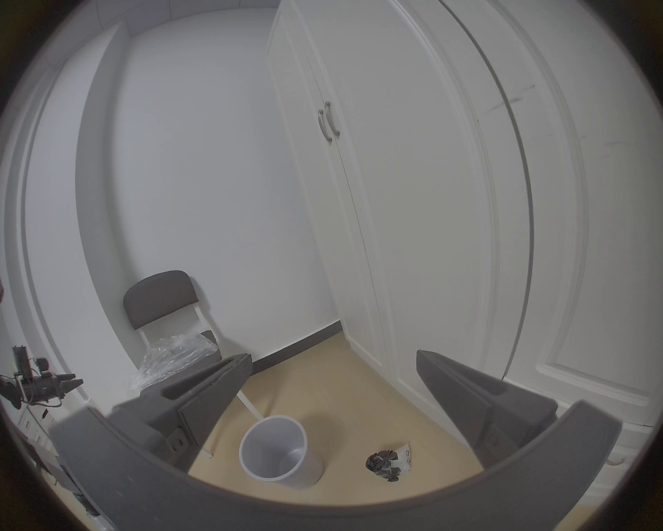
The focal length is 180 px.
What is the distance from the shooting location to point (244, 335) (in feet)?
3.179

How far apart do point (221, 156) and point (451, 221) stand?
3.563 ft

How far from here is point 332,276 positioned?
0.849 metres

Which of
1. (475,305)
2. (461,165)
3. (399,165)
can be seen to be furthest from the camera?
(399,165)

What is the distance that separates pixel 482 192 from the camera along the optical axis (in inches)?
7.66

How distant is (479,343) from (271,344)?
1.083 metres

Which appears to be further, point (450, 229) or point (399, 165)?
point (399, 165)

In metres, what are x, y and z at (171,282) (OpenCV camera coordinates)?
(-0.794, 0.080, 0.706)

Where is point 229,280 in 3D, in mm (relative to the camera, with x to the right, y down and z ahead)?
(-558, 79, 898)

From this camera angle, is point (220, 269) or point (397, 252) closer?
point (397, 252)

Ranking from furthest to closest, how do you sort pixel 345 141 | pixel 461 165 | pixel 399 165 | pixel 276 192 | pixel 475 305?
pixel 276 192, pixel 345 141, pixel 399 165, pixel 475 305, pixel 461 165

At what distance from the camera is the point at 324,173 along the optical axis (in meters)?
0.559

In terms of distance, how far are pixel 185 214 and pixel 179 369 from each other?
73.3cm

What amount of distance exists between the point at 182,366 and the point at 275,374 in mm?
614

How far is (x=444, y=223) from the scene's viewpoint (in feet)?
0.889

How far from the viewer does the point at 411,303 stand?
1.386 feet

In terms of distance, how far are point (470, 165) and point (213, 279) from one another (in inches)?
42.87

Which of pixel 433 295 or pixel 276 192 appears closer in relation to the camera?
pixel 433 295

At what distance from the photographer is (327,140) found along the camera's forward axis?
1.491ft

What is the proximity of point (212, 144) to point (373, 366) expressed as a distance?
1.459 metres

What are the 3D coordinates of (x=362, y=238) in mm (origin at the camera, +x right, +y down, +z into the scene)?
(90, -83, 514)

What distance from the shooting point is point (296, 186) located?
0.991 metres

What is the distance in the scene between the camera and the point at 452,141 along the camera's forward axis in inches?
7.86
